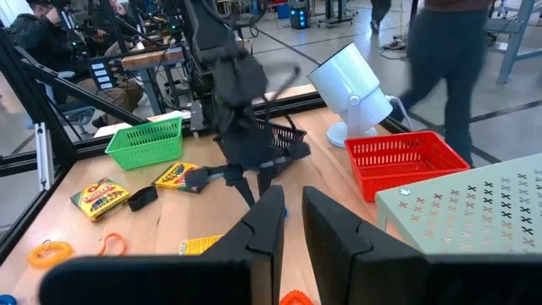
Query: How far away from the viewer does the green bin seen at <146, 144> sit in centimeters?
Result: 56.6 centimetres
Query: camera to the yellow crayon box seen at <104, 195> distance pls
(in centimeters)
Result: 50.2 centimetres
Query: Grasp planning: width of the green bin seen at <146, 144> in centimeters?
Result: 15.1 centimetres
